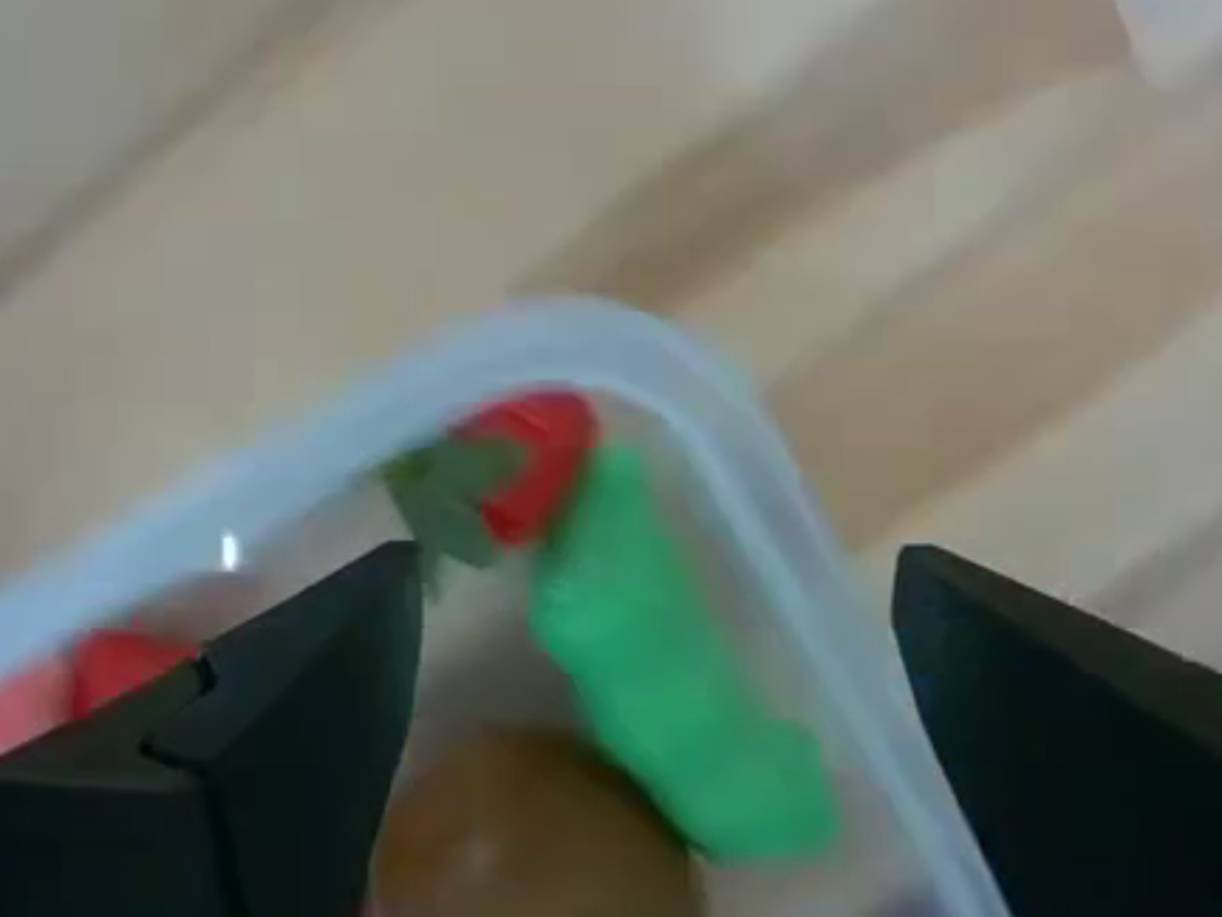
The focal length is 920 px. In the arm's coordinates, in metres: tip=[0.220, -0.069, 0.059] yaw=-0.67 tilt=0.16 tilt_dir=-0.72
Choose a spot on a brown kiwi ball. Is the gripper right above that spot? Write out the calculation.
Brown kiwi ball: pixel (530, 839)
Going straight down, the gripper lands at: (600, 452)
Gap right in the picture ≈ -0.015 m
Gap up in the picture ≈ -0.064 m
Picture right, in the arm's axes = (cos(yaw), sin(yaw)) = (cos(-0.67), sin(-0.67)) = (0.784, -0.621)
Picture up, in the arm's axes = (-sin(yaw), cos(yaw)) = (0.621, 0.784)
Move = gap right × picture right + gap up × picture up = -0.015 × (0.784, -0.621) + (-0.064) × (0.621, 0.784) = (-0.052, -0.041) m
New position = tip + move = (0.220, -0.069) + (-0.052, -0.041) = (0.168, -0.110) m
Length of the move = √((-0.052)² + (-0.041)²) = 0.066 m
Lined up (within 0.02 m)? 0.066 ≥ 0.02, so no
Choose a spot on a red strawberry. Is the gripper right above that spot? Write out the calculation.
Red strawberry: pixel (550, 471)
Going straight down, the gripper lands at: (600, 452)
Gap right in the picture ≈ -0.009 m
Gap up in the picture ≈ -0.002 m
Picture right, in the arm's axes = (cos(yaw), sin(yaw)) = (cos(-0.67), sin(-0.67)) = (0.784, -0.621)
Picture up, in the arm's axes = (-sin(yaw), cos(yaw)) = (0.621, 0.784)
Move = gap right × picture right + gap up × picture up = -0.009 × (0.784, -0.621) + (-0.002) × (0.621, 0.784) = (-0.008, 0.004) m
New position = tip + move = (0.220, -0.069) + (-0.008, 0.004) = (0.212, -0.065) m
Length of the move = √((-0.008)² + 0.004²) = 0.009 m
Lined up (within 0.02 m)? 0.009 < 0.02, so yes
